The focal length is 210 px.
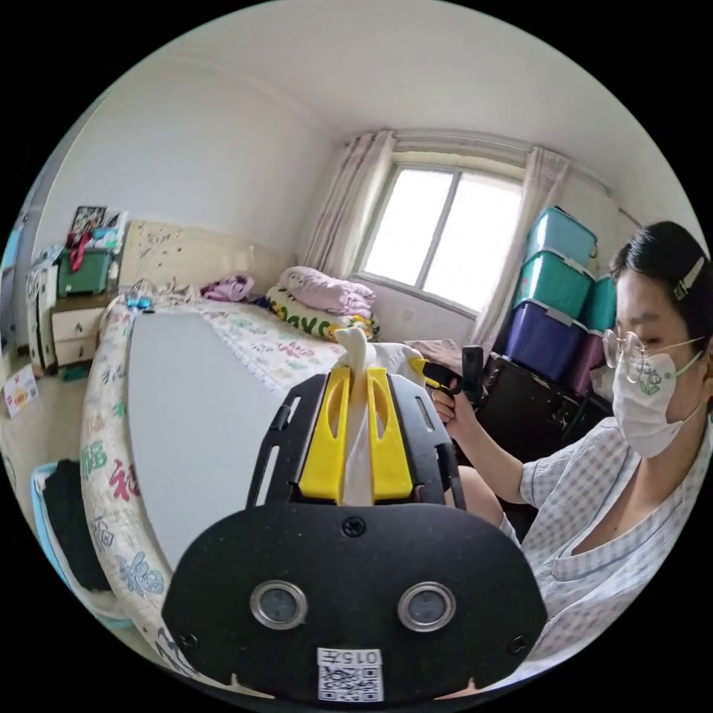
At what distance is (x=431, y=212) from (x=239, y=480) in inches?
131.24

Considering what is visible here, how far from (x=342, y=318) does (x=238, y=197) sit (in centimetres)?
240.9

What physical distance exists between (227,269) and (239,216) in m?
0.813

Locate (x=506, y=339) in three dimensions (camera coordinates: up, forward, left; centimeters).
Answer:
(21.3, 165.7, -137.2)

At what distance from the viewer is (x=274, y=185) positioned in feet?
7.594

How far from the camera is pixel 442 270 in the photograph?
242.4cm

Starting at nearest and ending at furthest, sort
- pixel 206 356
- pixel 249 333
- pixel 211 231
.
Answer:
1. pixel 206 356
2. pixel 249 333
3. pixel 211 231

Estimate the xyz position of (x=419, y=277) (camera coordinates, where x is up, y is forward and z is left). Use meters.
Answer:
(1.140, 2.591, -0.792)

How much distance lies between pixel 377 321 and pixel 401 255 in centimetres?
104.9

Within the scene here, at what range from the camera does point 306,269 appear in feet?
7.729

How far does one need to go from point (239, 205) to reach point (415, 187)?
2.576 metres

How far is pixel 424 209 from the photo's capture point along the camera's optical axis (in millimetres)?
2394

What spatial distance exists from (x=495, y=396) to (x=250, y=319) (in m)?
2.297

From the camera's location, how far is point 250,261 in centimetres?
272.2

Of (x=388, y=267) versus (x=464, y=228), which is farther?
(x=388, y=267)

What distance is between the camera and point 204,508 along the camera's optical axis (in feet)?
1.124

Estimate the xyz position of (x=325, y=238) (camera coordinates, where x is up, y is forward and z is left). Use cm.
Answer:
(185.5, 278.0, 51.8)

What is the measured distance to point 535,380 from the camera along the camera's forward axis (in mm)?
1168

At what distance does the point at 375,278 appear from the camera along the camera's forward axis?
284.6cm

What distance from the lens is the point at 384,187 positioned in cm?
258.1

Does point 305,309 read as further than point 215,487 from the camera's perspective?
Yes

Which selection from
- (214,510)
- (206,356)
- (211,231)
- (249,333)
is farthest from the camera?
(211,231)

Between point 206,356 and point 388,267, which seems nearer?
point 206,356
